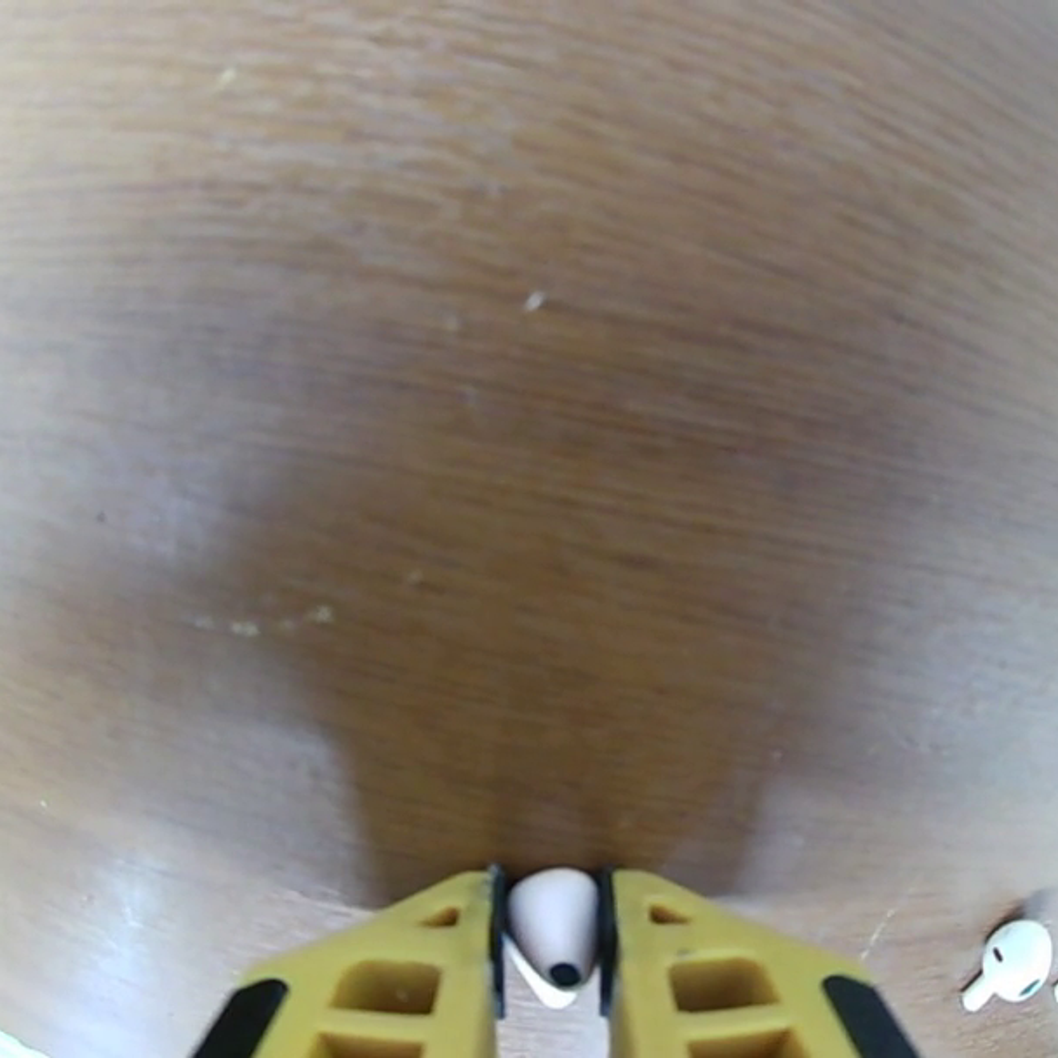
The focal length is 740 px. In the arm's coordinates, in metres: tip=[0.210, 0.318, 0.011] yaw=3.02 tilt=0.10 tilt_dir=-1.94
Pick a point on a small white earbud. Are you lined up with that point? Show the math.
Small white earbud: at (549, 923)
Going straight down, the gripper lands at: (582, 898)
Offset right in the image: about -0.005 m
Offset up in the image: about 0.005 m (measured parallel to the ground, though from here the point appears below the landing spot)
Image right, in the arm's axes = (cos(yaw), sin(yaw)) = (cos(3.02), sin(3.02)) = (-0.993, 0.121)
Image up, in the arm's axes = (-sin(yaw), cos(yaw)) = (-0.121, -0.993)
Move = offset right * image right + offset up * image up = -0.005 * (-0.993, 0.121) + 0.005 * (-0.121, -0.993) = (0.004, -0.006) m
Target = tip + move = (0.210, 0.318) + (0.004, -0.006) = (0.214, 0.312) m
Length of the move = sqrt(0.004^2 + (-0.006)^2) = 0.007 m
Lined up (within 0.02 m)? 0.007 < 0.02, so yes
